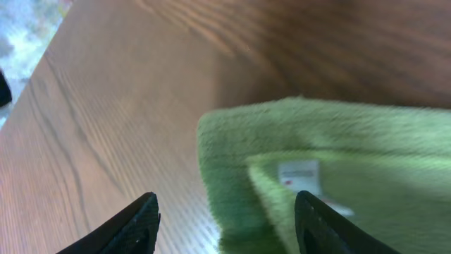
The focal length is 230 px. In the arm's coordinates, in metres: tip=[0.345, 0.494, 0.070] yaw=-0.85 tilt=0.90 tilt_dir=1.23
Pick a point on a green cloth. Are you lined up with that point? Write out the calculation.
Green cloth: pixel (379, 147)
Going straight down, the gripper lands at: (267, 207)
Error right in the picture ~ 0.061 m
Error up in the picture ~ 0.030 m
Picture right, in the arm's axes = (cos(yaw), sin(yaw)) = (cos(-0.85), sin(-0.85)) = (0.660, -0.751)
Picture up, in the arm's axes = (-sin(yaw), cos(yaw)) = (0.751, 0.660)
Move = error right * picture right + error up * picture up = 0.061 * (0.660, -0.751) + 0.030 * (0.751, 0.660) = (0.063, -0.026) m
New position = tip + move = (0.345, 0.494) + (0.063, -0.026) = (0.408, 0.468) m
Length of the move = sqrt(0.063**2 + (-0.026)**2) = 0.068 m
Lined up (within 0.02 m)? 0.068 >= 0.02, so no
